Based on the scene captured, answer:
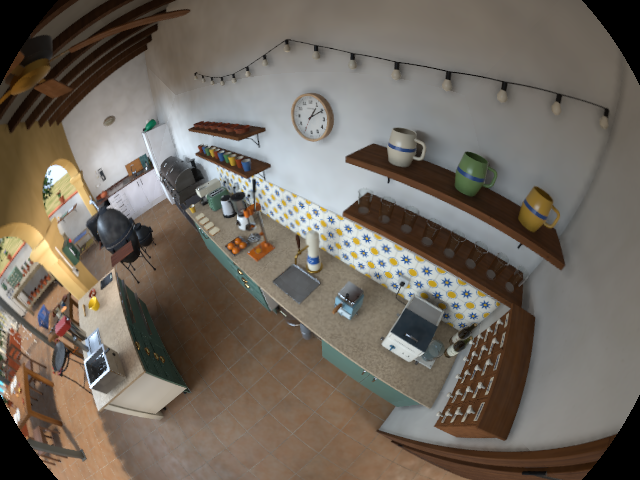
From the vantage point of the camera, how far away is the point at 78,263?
4.763 ft

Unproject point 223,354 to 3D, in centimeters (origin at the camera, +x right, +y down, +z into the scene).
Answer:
(-107.2, 127.2, 197.8)

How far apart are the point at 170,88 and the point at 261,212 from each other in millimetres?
2795

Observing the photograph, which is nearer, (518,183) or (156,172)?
(518,183)

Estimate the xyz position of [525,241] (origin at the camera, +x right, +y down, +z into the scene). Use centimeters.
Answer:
(70.8, 0.5, 49.6)

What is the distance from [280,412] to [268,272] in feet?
4.602

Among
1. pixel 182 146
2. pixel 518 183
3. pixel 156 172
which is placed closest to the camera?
pixel 518 183

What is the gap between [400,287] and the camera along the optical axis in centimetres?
136.0

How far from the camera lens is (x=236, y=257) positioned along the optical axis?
1812mm

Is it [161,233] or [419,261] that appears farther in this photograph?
[161,233]

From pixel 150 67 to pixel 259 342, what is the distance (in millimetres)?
5635

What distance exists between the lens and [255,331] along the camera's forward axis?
2204 millimetres

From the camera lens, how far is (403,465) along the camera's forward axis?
1083 mm

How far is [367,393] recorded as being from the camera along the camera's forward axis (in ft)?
5.564

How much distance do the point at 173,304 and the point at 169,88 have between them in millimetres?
3415

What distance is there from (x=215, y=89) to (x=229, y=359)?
2800 millimetres

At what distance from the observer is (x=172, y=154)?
139.04 inches

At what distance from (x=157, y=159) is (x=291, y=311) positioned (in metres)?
4.248

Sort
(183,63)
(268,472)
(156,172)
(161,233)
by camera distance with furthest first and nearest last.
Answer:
(156,172) > (161,233) > (183,63) > (268,472)

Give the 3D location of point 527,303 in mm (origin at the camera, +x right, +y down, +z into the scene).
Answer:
(947, 290, 618)

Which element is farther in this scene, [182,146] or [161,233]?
[161,233]

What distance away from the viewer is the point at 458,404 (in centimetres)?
50.9

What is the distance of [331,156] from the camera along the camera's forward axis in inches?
48.10
